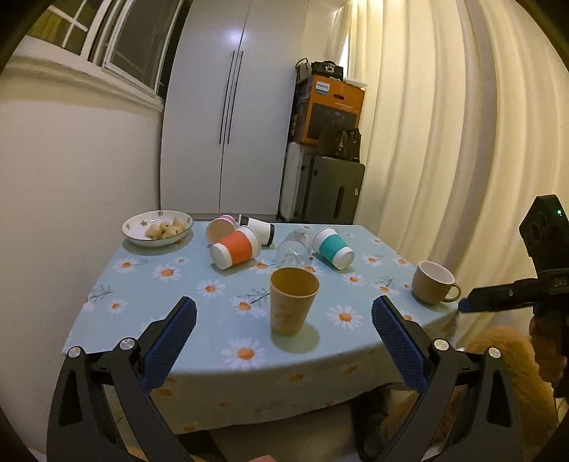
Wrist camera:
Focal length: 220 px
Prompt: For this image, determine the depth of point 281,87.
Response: Point 281,87 sits about 146.1 cm away.

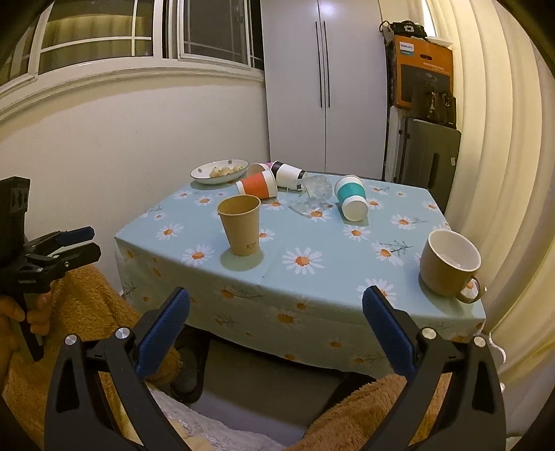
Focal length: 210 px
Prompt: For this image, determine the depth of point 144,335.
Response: Point 144,335 sits about 6.5 cm away.

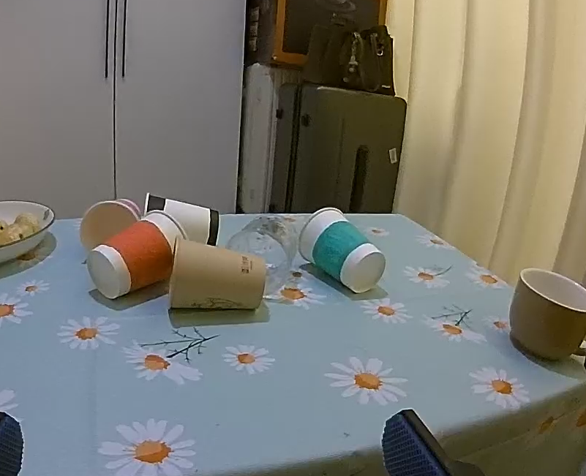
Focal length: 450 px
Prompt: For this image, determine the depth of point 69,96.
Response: Point 69,96 sits about 151.4 cm away.

